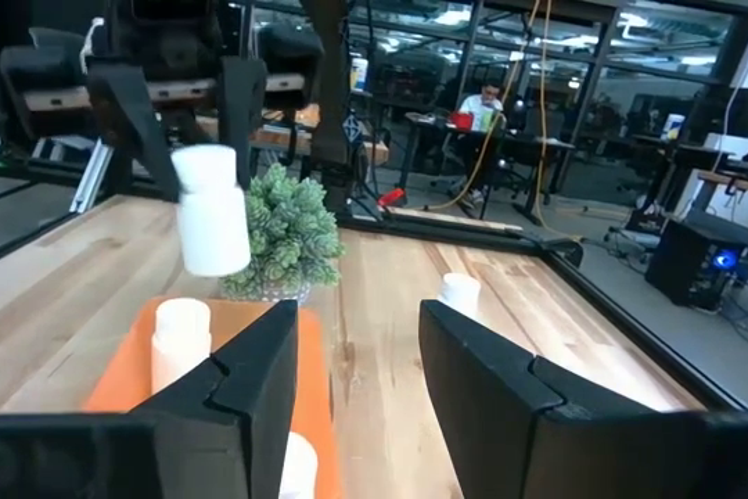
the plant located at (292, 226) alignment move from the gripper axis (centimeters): 4.0 left / 6.7 down
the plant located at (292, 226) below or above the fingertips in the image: above
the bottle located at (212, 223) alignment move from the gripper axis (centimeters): 7.4 left / 2.1 down
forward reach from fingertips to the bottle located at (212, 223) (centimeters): 14.8
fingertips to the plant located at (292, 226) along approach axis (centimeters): 28.6
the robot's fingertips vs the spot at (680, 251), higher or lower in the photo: lower
